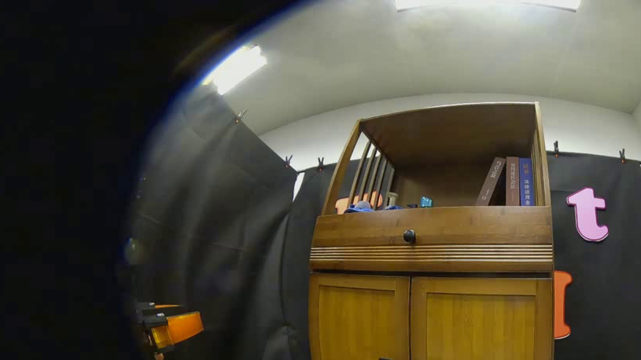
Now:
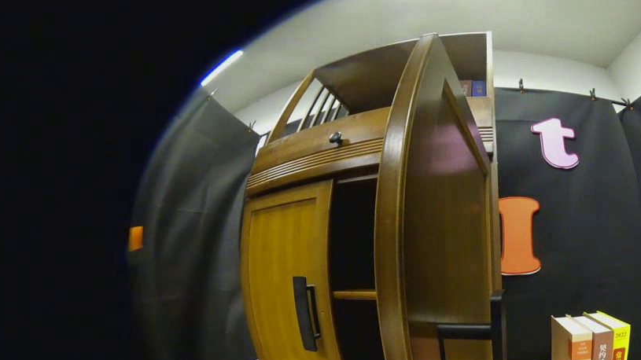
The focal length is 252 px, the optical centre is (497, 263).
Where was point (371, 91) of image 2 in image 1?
[418, 151]
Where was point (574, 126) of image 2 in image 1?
[605, 194]
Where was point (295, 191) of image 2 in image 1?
[369, 278]
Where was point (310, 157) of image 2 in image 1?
[382, 248]
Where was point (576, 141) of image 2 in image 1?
[606, 211]
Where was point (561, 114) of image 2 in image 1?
[593, 181]
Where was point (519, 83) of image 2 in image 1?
[554, 146]
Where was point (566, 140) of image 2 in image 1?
[598, 211]
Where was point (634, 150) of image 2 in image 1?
out of view
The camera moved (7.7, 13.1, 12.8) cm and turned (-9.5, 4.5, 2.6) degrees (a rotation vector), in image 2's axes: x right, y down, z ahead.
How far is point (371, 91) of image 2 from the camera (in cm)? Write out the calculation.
In image 1: (418, 151)
Lens distortion: too large to triangulate
Depth by eye ≈ 68.1 cm
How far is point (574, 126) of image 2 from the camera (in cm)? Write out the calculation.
In image 1: (605, 194)
Lens distortion: too large to triangulate
Depth by eye ≈ 99.6 cm
